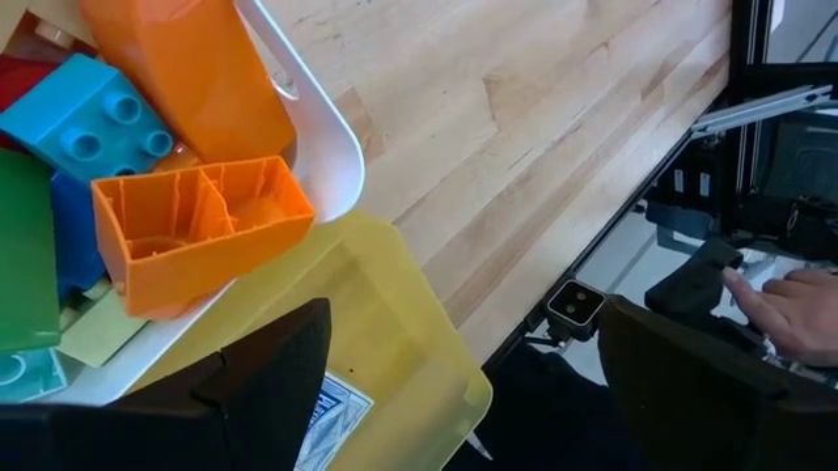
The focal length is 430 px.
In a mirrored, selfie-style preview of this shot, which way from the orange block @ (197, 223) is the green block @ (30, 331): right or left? Right
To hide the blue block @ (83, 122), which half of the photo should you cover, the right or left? Left
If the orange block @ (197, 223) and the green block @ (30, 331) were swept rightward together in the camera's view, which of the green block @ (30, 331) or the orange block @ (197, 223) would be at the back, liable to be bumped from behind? The green block
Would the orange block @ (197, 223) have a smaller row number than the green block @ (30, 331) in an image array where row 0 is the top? Yes
